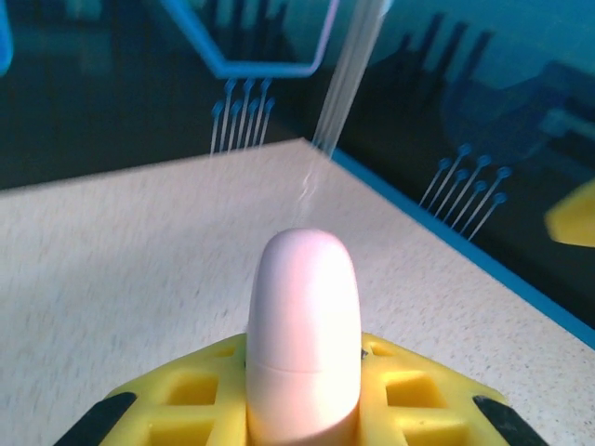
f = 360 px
the surface at x=339, y=105 or the surface at x=582, y=140 farther away: the surface at x=339, y=105
the surface at x=545, y=243 or the surface at x=153, y=283 farther away: the surface at x=545, y=243
the surface at x=262, y=169 or the surface at x=393, y=349 farther away: the surface at x=262, y=169
the surface at x=390, y=61 distance from viewpoint: 66 cm
